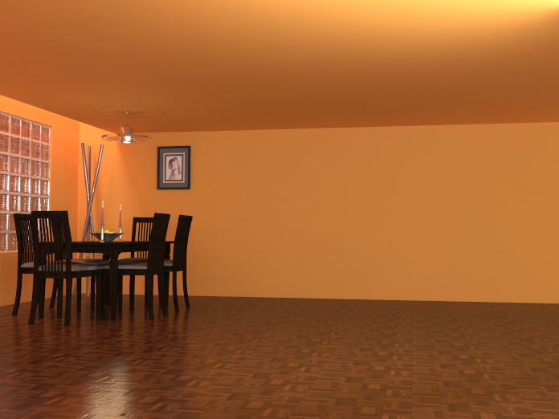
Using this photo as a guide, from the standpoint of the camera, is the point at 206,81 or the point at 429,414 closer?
the point at 429,414

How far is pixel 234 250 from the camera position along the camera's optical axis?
7.33m

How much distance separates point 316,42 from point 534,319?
290cm

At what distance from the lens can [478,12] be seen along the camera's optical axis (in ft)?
11.3

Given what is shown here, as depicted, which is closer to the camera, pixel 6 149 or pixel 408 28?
pixel 408 28

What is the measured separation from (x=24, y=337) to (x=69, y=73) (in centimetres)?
175

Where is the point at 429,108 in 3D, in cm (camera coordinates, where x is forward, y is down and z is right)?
(607, -86, 128)

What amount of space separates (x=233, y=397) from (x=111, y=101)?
357 centimetres

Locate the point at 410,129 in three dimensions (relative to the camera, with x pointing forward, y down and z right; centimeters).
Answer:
(704, -79, 129)

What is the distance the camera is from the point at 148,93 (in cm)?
542

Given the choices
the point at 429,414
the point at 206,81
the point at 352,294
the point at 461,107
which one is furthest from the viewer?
the point at 352,294

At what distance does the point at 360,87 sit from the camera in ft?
17.1

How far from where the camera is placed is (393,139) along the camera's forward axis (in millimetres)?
7064

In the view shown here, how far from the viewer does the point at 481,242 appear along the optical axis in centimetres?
688

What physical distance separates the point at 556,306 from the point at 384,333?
2588 millimetres

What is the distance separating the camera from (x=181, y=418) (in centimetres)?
248

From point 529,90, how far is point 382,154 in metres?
2.00

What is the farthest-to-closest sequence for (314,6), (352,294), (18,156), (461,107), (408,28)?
1. (352,294)
2. (18,156)
3. (461,107)
4. (408,28)
5. (314,6)

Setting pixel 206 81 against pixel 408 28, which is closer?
pixel 408 28

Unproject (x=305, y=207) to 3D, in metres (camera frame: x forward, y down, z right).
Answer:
(7.21, -0.02, 0.26)

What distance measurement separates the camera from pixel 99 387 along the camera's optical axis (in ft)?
9.77

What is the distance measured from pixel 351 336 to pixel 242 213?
3.05 meters

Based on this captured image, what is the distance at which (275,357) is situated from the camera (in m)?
3.72
